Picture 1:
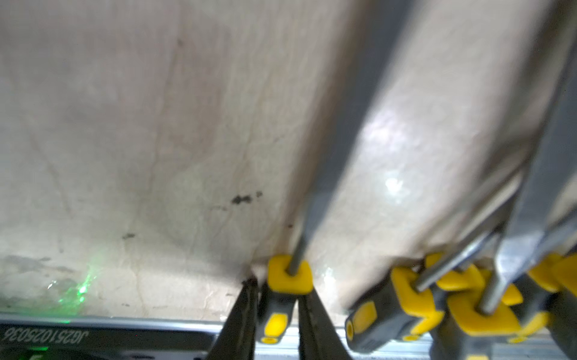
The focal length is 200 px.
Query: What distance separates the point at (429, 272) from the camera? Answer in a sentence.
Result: The camera sees the point at (429, 272) at a depth of 7.0 cm.
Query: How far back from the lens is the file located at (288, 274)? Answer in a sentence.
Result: The estimated depth of the file located at (288, 274) from the camera is 7.0 cm.
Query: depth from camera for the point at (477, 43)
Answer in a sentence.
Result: Along the camera's viewing axis, the point at (477, 43) is 3.3 cm out.
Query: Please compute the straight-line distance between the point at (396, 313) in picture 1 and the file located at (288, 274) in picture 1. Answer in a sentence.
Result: The point at (396, 313) in picture 1 and the file located at (288, 274) in picture 1 sit about 4.3 cm from each other.
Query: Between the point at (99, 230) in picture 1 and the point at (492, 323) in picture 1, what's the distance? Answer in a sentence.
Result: distance from the point at (99, 230) in picture 1 to the point at (492, 323) in picture 1 is roughly 13.0 cm
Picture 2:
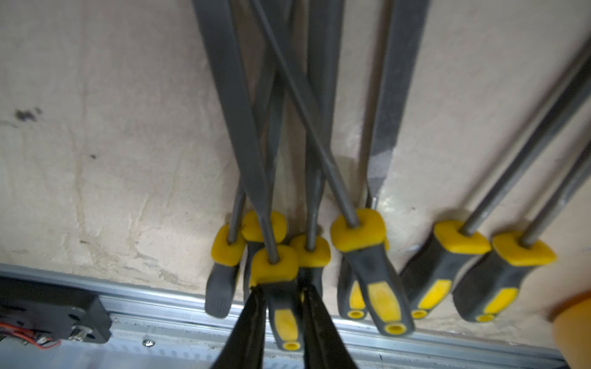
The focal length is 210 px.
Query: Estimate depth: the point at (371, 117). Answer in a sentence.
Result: Measured from the camera, the point at (371, 117) is 5.8 cm away.
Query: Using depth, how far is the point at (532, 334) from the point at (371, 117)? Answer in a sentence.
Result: Measured point to point, the point at (532, 334) and the point at (371, 117) are 21.6 cm apart.
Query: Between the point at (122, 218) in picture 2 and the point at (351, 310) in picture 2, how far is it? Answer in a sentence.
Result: Taking depth into account, the point at (351, 310) in picture 2 and the point at (122, 218) in picture 2 are 11.1 cm apart.
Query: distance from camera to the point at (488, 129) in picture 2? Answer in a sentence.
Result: The camera is separated from the point at (488, 129) in picture 2 by 5.9 cm.
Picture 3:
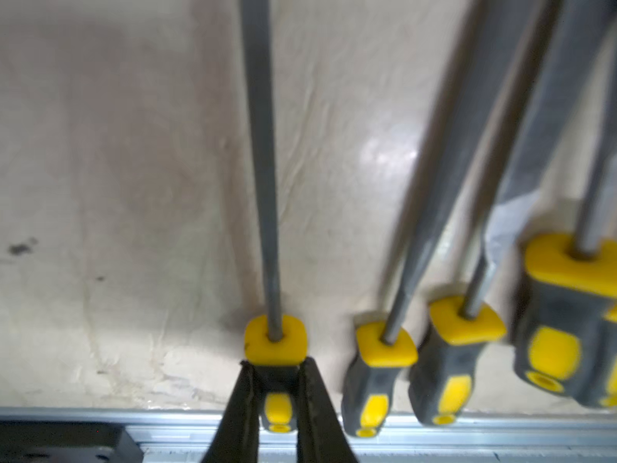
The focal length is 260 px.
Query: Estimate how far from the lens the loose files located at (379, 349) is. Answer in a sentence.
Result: The loose files located at (379, 349) sit 8.1 cm from the camera.
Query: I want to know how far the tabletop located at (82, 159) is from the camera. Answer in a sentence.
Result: In camera coordinates, the tabletop located at (82, 159) has a depth of 4.6 cm.
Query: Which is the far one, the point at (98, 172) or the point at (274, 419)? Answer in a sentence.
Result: Of the point at (98, 172) and the point at (274, 419), the one with the larger depth is the point at (274, 419).
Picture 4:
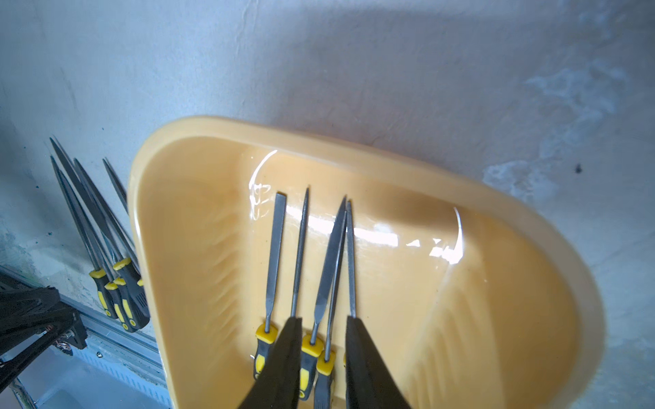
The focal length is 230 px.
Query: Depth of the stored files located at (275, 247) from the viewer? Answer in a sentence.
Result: From where the picture was taken, the stored files located at (275, 247) are about 16.0 cm away.
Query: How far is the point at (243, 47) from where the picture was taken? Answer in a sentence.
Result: From where the picture was taken, the point at (243, 47) is about 12.5 cm away.
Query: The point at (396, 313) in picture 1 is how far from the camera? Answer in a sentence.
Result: The point at (396, 313) in picture 1 has a depth from the camera of 7.4 cm.
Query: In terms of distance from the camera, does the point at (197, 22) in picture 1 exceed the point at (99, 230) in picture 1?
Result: no
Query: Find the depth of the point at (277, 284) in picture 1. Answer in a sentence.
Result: The z-distance from the camera to the point at (277, 284) in picture 1 is 6.9 cm.
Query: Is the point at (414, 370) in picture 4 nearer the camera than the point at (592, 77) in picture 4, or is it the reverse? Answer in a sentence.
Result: Of the point at (414, 370) in picture 4 and the point at (592, 77) in picture 4, the lower depth value goes to the point at (592, 77) in picture 4.
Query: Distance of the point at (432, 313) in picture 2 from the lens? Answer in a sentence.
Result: Relative to the camera, the point at (432, 313) in picture 2 sits at a depth of 13.6 cm.
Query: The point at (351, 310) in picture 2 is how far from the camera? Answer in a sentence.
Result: The camera depth at the point at (351, 310) in picture 2 is 10.0 cm.
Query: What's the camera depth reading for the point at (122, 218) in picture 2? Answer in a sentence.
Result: Seen from the camera, the point at (122, 218) in picture 2 lies at a depth of 8.9 cm.
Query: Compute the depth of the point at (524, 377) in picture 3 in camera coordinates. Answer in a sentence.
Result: The distance from the camera to the point at (524, 377) in picture 3 is 9.0 cm.
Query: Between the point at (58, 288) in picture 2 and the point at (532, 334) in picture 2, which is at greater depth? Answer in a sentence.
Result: Of the pair the point at (58, 288) in picture 2 and the point at (532, 334) in picture 2, the one farther out is the point at (532, 334) in picture 2.
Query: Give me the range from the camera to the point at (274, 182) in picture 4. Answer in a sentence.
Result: From the lens, the point at (274, 182) in picture 4 is about 14.4 cm away.
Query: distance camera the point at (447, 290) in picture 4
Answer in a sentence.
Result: Judging by eye, the point at (447, 290) in picture 4 is 13.2 cm from the camera.
